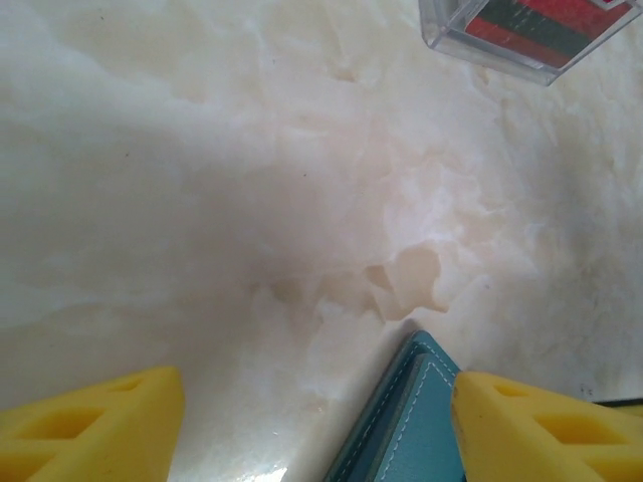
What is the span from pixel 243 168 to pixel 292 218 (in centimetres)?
2.1

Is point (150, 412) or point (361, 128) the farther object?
point (361, 128)

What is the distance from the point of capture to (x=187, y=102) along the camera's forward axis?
0.103 meters

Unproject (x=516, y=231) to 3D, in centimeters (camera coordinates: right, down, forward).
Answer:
(9.9, -0.6, 19.3)

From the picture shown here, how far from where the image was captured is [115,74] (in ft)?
0.307

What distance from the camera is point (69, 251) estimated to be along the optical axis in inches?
3.40

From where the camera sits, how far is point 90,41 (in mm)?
91

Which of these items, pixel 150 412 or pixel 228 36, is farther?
pixel 228 36

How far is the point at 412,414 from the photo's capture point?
124 mm

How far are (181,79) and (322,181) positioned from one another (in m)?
0.050

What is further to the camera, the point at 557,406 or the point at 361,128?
the point at 361,128

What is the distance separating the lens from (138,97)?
9.6 centimetres

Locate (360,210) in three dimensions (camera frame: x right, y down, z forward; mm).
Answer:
(15, -12, 135)

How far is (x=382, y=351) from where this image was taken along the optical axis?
137 millimetres

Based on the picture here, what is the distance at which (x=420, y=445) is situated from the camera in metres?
0.125

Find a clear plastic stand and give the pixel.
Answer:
(532, 40)
